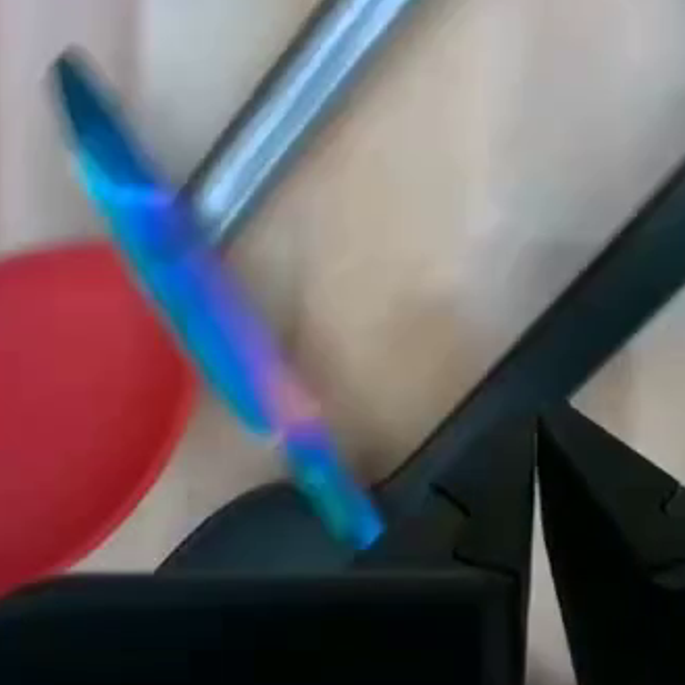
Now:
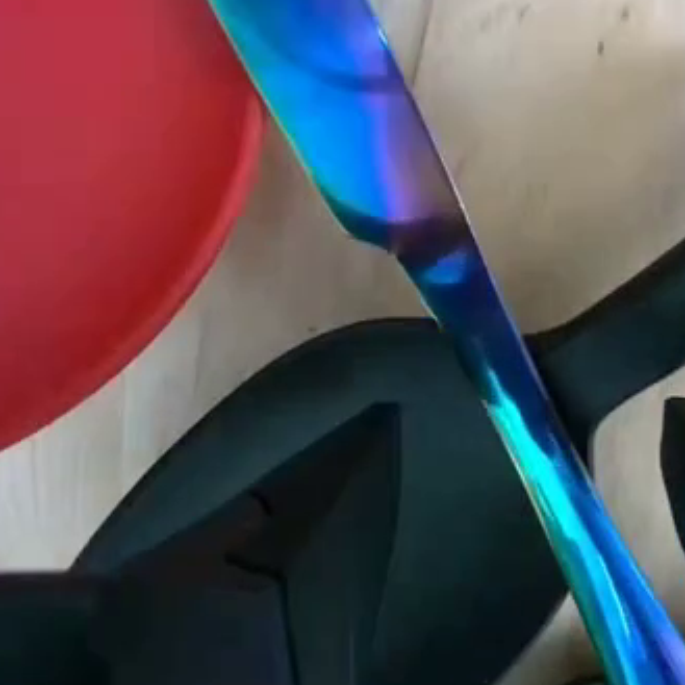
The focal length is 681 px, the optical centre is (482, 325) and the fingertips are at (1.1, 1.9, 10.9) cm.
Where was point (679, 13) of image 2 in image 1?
[451, 270]
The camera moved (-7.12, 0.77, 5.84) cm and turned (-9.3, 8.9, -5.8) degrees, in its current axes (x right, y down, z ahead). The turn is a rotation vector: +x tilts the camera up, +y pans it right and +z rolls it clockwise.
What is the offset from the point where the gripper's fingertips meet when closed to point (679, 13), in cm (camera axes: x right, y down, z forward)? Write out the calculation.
In image 1: (451, 270)
Lens distortion: small
With the camera's turn undone = (451, 270) rotated by (9.3, -8.9, 5.8) degrees = (353, 145)
Disparity in x = 353 - 679 = -326 px
Pixels from centre = 353 - 482 = -129 px
Depth = (focal length * move right - pixels from centre * move ahead) / disparity = (681 * (-7.12) - (-129) * 5.84) / (-326) = (-4848.72 - (-753.36)) / (-326) = -4095.36 / (-326) = 12.6 cm
Right of the camera = (x - centre x) * depth / focal length = (679 - 482) * 12.6 / 681 = 3.6 cm
Down from the camera = (y - centre y) * depth / focal length = (13 - 325) * 12.6 / 681 = -5.8 cm
Offset = (right, down, depth) - fingertips = (3.6, -5.8, 12.6) - (1.1, 1.9, 10.9) = (2.5, -7.7, 1.7) cm
Between the fingers? no
